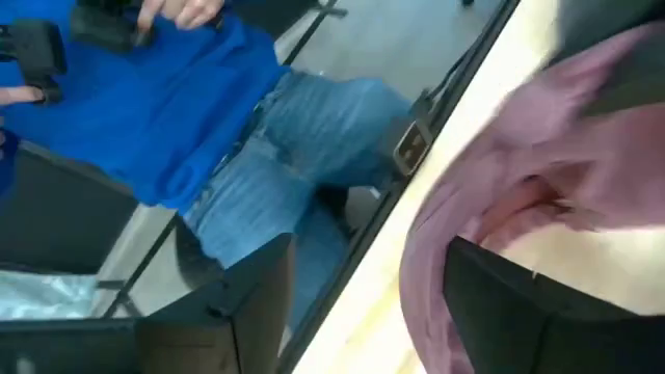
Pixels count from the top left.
Need depth of point 638,304 from the camera. Report lengths in centimetres. A rough figure will do. Return JSON.

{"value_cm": 23}

Report the depth value at point 204,39. Report lengths in centimetres. A rough figure will do. Return JSON.

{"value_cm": 60}

camera to point 586,296 distance pls
Report lengths in centimetres. A rough figure will do. Return JSON.

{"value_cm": 6}

From the camera, how far is point 292,41 (centimetres)? A rough figure will do. Return JSON.

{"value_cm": 215}

depth from camera for point 74,106
Report lengths in centimetres. A rough figure will do. Return JSON.

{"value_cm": 52}

So how far away from us is point 78,240 in this picture (centimetres)? A rough figure will do. Return JSON.

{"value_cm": 185}

Let me know the depth of point 18,241. Report lengths in centimetres. A rough figure will do. Return JSON.

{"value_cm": 166}

